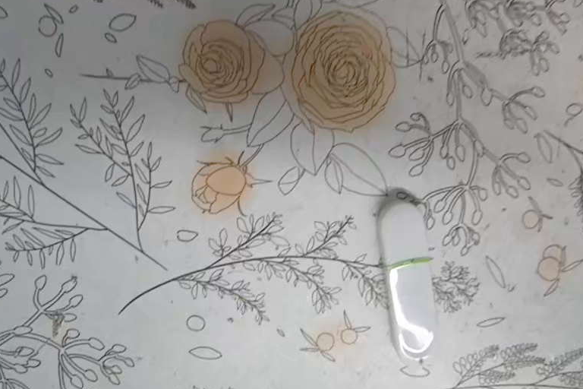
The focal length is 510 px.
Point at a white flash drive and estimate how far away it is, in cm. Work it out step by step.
Position in the image: (400, 219)
Opposite edges: (399, 199), (419, 360)
Apparent size = sqrt((419 - 399)^2 + (360 - 199)^2) = 162 px
Physical size ≈ 5.6 cm
Distance from the camera = focal length * physical size / apparent size = 510 * 5.6 / 162 = 17.6 cm
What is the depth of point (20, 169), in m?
0.17
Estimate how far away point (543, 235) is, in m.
0.20
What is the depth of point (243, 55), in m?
0.17
